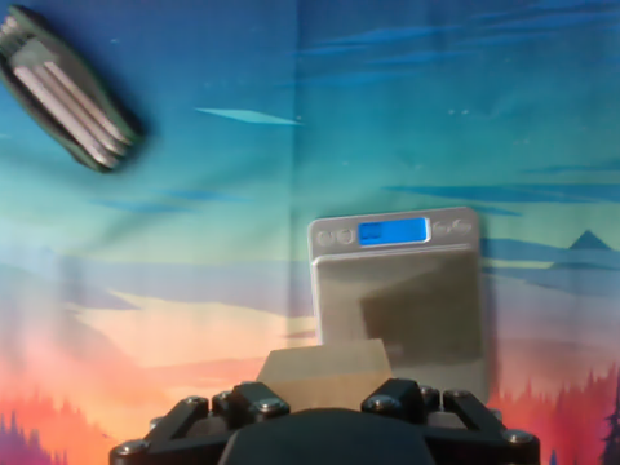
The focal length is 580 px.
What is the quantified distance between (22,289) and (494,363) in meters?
0.306

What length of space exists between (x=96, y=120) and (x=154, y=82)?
0.141ft

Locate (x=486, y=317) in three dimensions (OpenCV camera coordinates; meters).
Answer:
(0.112, 0.054, 0.368)

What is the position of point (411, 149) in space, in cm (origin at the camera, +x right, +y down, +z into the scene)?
(6.4, -5.2, 36.2)

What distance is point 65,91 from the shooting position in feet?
1.176

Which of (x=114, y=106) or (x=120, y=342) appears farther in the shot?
(x=120, y=342)

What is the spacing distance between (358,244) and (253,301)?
7.7cm

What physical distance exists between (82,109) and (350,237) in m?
0.179

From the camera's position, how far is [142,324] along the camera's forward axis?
38.3 cm

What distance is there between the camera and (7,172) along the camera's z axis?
38.1cm

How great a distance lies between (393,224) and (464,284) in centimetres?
5.8

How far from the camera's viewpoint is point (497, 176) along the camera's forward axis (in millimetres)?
360

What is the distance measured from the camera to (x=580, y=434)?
1.213ft

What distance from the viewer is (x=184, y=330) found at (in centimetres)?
38.2

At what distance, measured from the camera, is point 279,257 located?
0.373 meters

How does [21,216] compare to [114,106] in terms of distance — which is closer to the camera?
[114,106]

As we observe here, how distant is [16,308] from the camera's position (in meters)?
0.388

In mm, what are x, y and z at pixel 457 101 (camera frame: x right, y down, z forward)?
(92, -81, 358)

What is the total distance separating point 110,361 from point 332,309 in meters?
0.149

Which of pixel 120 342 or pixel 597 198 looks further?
pixel 120 342

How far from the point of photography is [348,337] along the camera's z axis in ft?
1.197
